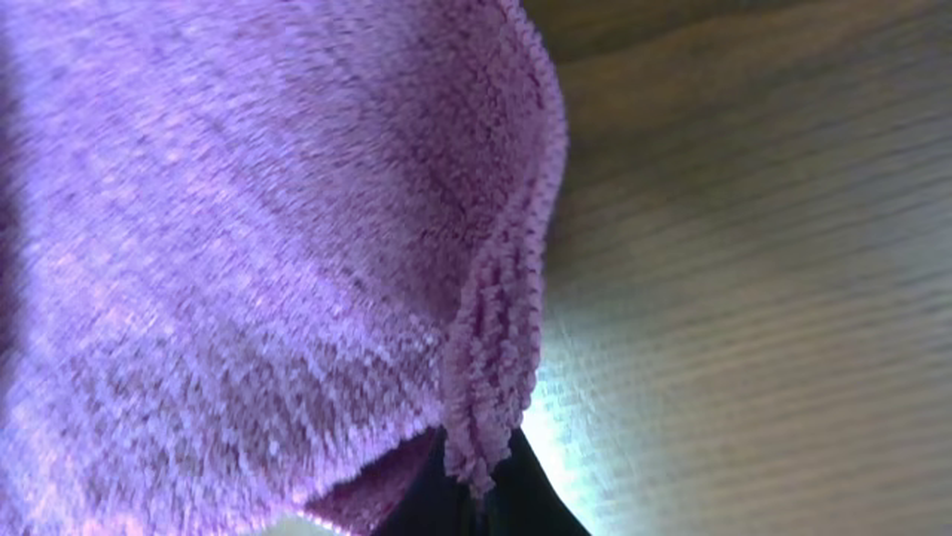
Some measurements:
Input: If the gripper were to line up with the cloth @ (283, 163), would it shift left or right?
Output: left
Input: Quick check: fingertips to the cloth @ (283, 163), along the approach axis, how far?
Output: ~4.1 cm
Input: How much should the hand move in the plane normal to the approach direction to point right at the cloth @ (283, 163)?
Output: 4.4 cm to the left, 4.6 cm up
